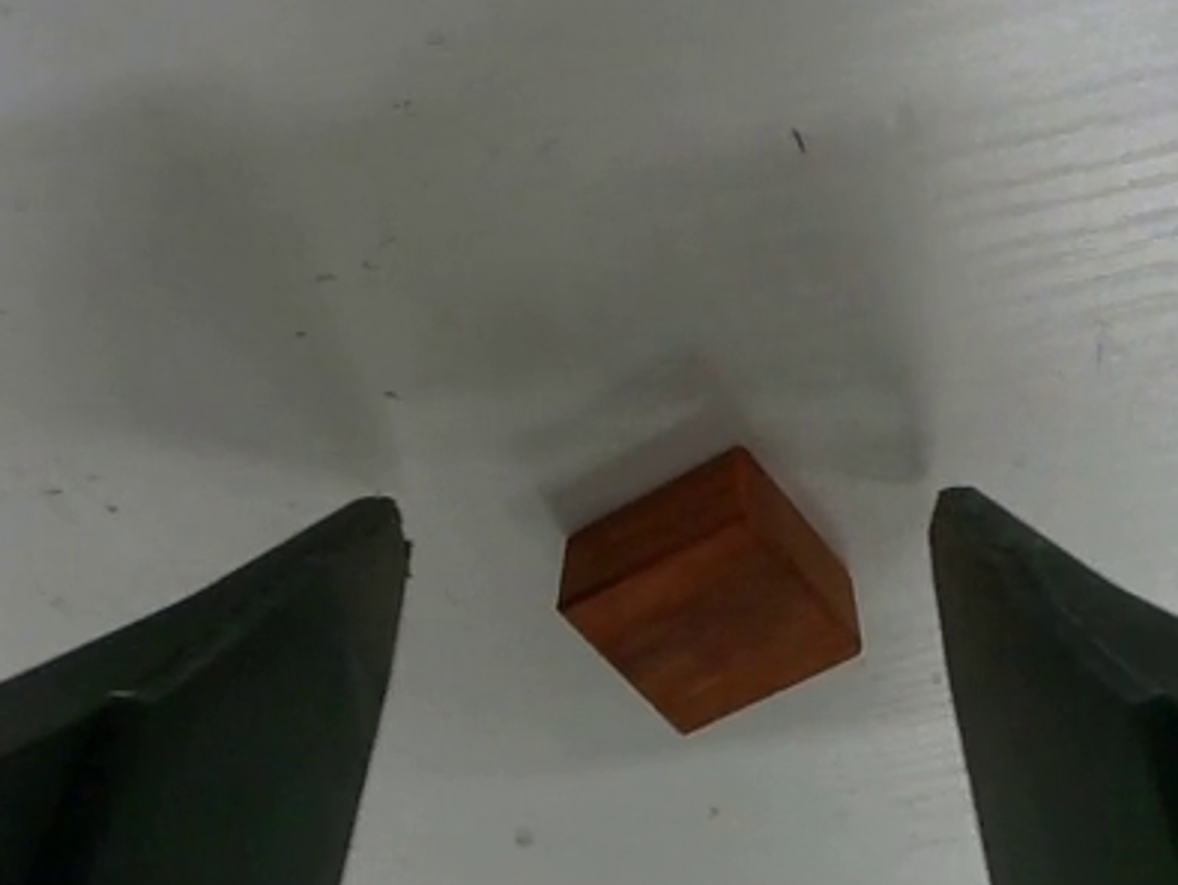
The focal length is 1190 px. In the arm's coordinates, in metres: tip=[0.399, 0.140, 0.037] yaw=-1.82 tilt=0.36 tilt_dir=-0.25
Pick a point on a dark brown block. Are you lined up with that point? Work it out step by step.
Dark brown block: at (707, 587)
Where the gripper would land: (667, 517)
Error right in the image ≈ 0.005 m
Error up in the image ≈ -0.007 m
Image right, in the arm's axes = (cos(yaw), sin(yaw)) = (cos(-1.82), sin(-1.82)) = (-0.247, -0.969)
Image up, in the arm's axes = (-sin(yaw), cos(yaw)) = (0.969, -0.247)
Move = error right × image right + error up × image up = 0.005 × (-0.247, -0.969) + (-0.007) × (0.969, -0.247) = (-0.008, -0.003) m
Goal = tip + move = (0.399, 0.140) + (-0.008, -0.003) = (0.391, 0.137) m
Distance to move = √((-0.008)² + (-0.003)²) = 0.009 m
Lined up (within 0.02 m)? 0.009 < 0.02, so yes
